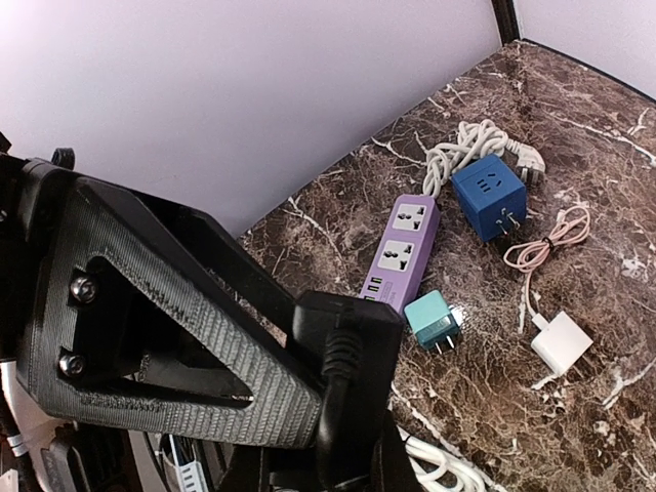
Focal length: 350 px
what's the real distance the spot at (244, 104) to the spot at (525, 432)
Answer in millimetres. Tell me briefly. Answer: Going straight from the spot at (244, 104) to the spot at (525, 432) covers 524 millimetres.
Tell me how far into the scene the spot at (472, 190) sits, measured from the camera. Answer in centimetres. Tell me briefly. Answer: From the lens, the spot at (472, 190) is about 32.8 centimetres away.
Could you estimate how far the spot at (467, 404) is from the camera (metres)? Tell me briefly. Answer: From where the picture was taken, the spot at (467, 404) is about 0.282 metres away.
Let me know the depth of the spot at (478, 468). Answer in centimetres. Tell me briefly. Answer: The spot at (478, 468) sits 24.1 centimetres from the camera.
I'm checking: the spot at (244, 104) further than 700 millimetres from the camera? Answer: no
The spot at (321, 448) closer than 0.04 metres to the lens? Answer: no
